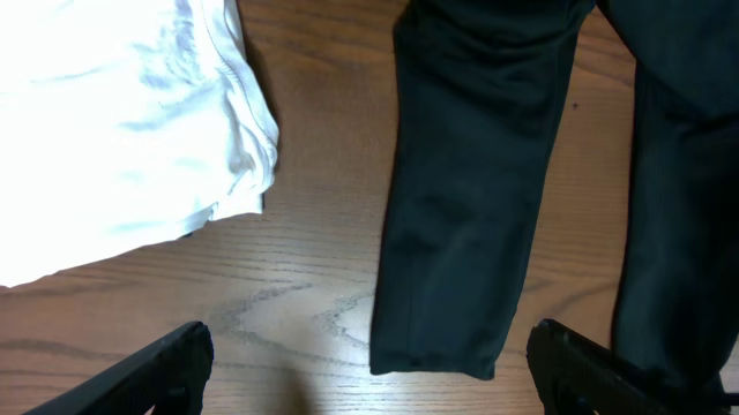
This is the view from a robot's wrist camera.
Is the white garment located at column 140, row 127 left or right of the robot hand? left
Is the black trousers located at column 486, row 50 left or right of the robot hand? right
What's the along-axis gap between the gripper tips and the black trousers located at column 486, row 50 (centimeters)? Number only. 26.5
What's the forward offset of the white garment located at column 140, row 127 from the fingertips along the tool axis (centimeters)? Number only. 15.8
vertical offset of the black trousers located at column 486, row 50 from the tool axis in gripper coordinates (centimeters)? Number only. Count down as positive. -5.3
